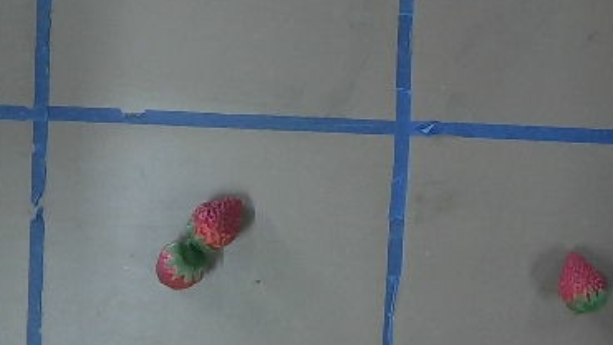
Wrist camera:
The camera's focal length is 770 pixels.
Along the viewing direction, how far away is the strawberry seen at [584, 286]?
about 19.5 inches
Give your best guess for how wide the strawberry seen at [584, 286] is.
about 1.3 inches
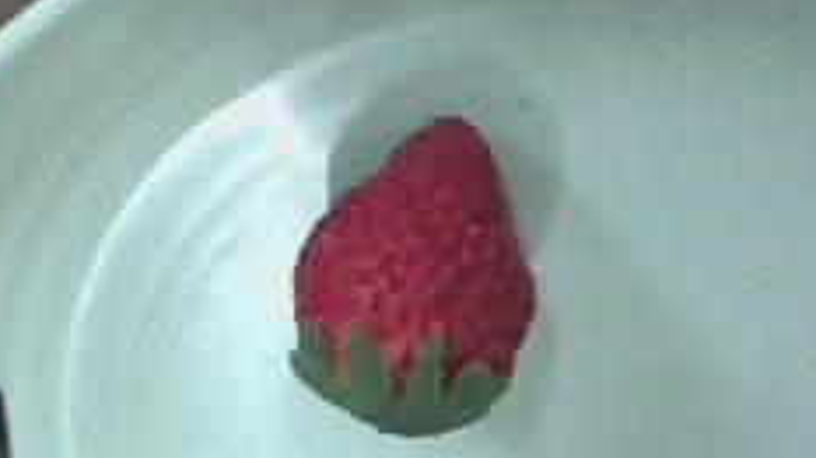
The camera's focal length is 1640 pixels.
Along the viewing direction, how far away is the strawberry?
about 7.6 inches
